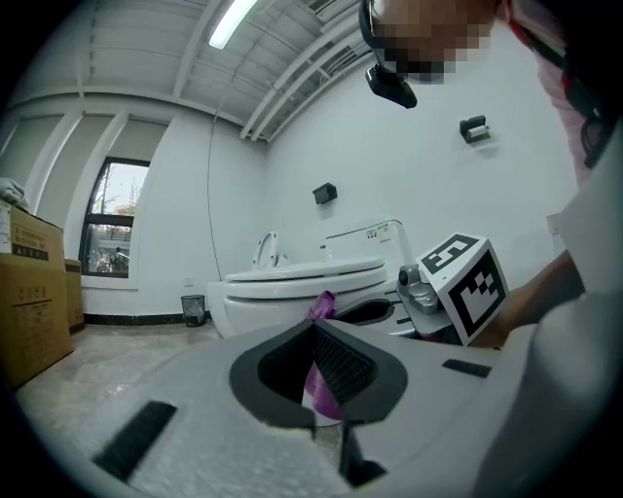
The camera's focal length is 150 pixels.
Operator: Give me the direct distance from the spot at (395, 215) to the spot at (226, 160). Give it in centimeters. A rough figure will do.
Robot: About 214 centimeters.
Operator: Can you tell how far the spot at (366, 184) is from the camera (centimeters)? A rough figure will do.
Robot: About 96 centimeters.
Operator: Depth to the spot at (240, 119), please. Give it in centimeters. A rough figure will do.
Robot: About 169 centimeters.
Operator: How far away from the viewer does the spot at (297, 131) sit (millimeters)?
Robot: About 1620 millimeters.
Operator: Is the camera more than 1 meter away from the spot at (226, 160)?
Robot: Yes.
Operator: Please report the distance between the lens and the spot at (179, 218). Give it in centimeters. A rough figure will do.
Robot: About 122 centimeters.
